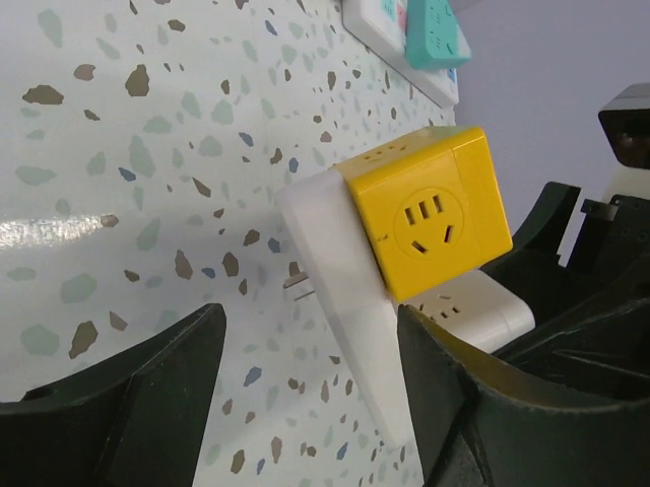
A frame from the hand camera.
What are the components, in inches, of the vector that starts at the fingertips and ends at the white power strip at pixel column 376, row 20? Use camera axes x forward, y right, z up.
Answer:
[12.3, 2.4, 11.4]
